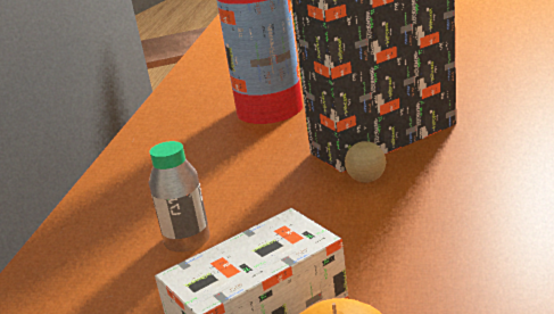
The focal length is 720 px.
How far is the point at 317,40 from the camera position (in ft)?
2.368

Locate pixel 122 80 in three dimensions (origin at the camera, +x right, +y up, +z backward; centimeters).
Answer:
(-32.8, 16.3, -155.3)

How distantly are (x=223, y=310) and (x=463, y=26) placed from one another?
809 mm

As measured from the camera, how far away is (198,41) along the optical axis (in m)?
1.249

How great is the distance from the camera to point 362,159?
724mm

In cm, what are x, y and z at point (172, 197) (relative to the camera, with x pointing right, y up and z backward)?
(-9.4, -3.7, -65.4)

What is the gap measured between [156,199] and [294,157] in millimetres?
209

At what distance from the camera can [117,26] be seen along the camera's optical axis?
1.540 m

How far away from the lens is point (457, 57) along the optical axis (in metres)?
1.031

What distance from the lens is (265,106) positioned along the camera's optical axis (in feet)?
2.958

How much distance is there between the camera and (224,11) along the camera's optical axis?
2.830 feet

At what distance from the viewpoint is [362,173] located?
2.386 feet
